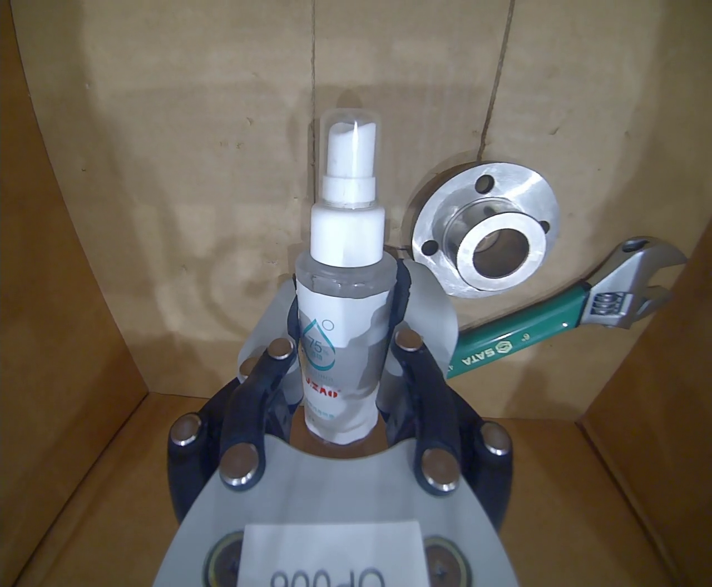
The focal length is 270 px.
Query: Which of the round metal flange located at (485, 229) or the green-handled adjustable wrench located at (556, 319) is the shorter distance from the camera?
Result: the round metal flange
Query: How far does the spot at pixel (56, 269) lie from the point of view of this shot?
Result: around 11.3 centimeters
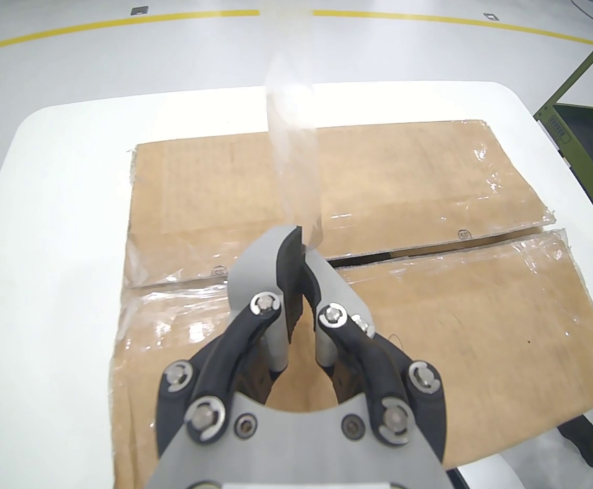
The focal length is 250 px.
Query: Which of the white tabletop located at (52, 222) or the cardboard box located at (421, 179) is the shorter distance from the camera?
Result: the cardboard box
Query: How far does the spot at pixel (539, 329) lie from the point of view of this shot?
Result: around 14.9 centimeters
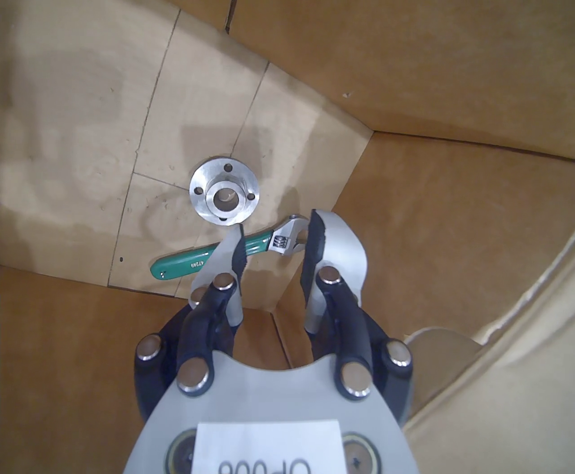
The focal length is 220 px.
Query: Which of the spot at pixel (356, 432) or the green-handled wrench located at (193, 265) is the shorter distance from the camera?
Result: the spot at pixel (356, 432)
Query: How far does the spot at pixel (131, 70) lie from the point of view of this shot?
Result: around 13.4 centimeters
